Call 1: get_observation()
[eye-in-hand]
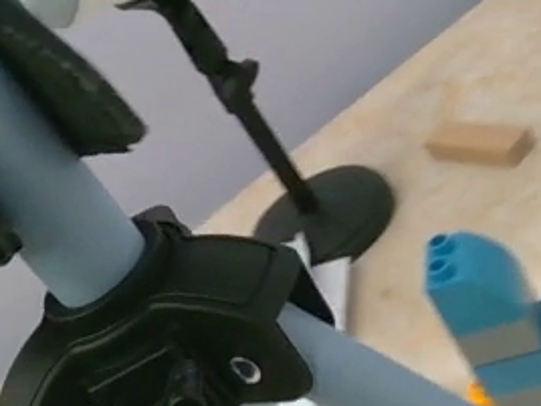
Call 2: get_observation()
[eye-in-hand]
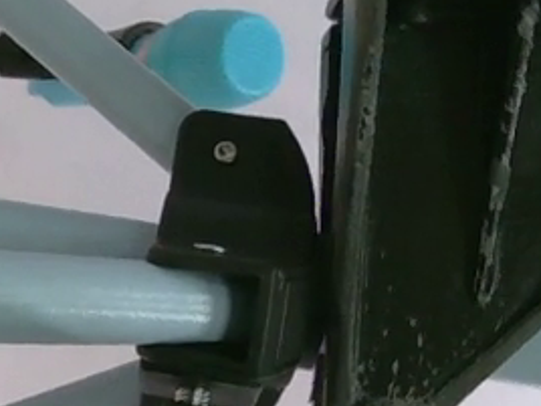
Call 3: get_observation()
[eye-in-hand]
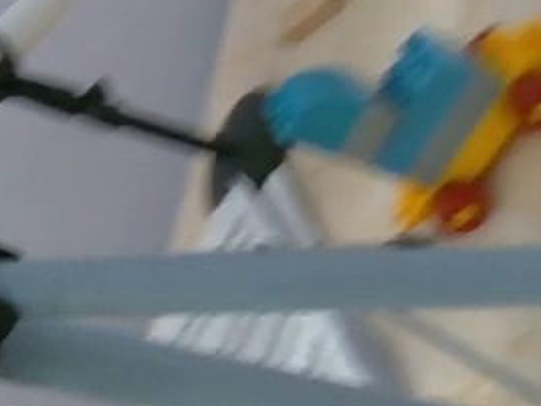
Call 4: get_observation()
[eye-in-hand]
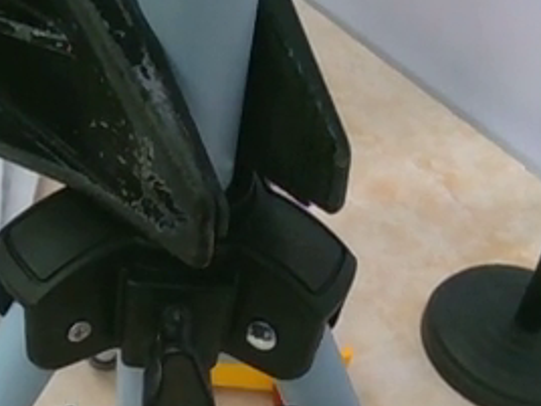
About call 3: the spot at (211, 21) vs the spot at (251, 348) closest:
spot at (251, 348)
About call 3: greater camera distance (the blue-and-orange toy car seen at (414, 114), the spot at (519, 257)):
blue-and-orange toy car seen at (414, 114)
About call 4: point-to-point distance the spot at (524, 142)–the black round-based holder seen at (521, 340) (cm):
23
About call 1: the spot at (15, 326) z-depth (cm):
78
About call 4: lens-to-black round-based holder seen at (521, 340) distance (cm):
50
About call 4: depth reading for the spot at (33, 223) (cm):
14
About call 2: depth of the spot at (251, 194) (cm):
15
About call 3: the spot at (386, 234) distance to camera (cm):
52
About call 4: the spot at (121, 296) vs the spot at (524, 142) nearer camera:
spot at (121, 296)
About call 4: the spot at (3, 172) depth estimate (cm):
55
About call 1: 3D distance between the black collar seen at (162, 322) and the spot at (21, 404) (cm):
3
